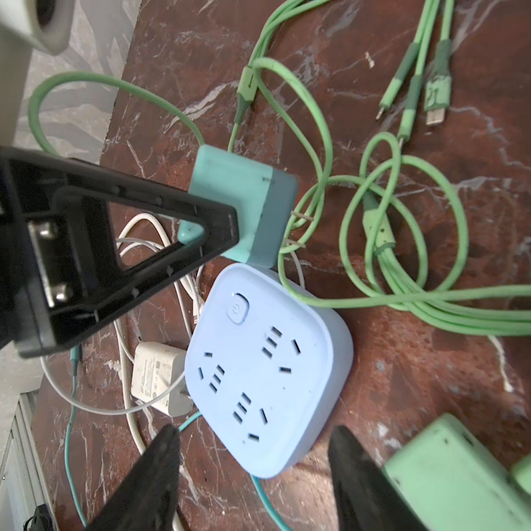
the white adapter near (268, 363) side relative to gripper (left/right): right
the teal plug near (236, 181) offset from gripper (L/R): 0.4 centimetres left
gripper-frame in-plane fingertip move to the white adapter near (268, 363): 1.2 centimetres right; 3.3 centimetres down
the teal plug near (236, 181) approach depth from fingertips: 6.8 centimetres
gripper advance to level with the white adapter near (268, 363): 6.4 centimetres
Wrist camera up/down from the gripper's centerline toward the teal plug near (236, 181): up
